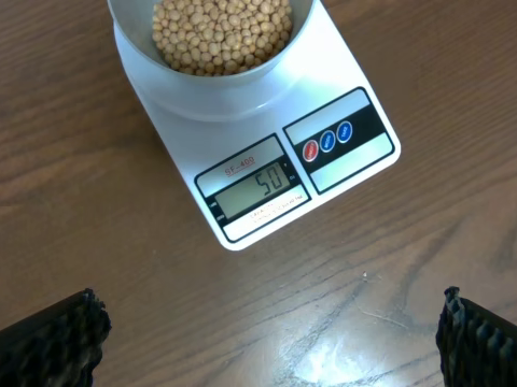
How far apart are the fingertips and the display @ (x=256, y=185) in inches?
6.3
Am I to the right of the scale @ (x=343, y=65), meaning I should slide left? Write 1 for yes and 0 for no.
0
lateral/vertical alignment correction for the bowl @ (x=219, y=43)
Give it in inches.
1.4 to the left and 2.4 up
Up or down from the gripper's aim in the wrist cam: how far to the scale @ (x=343, y=65) in inches?
1.8 up
How much further along its pointing direction must the tool tip go to reach the level of the bowl @ (x=219, y=43) in inches?
6.7
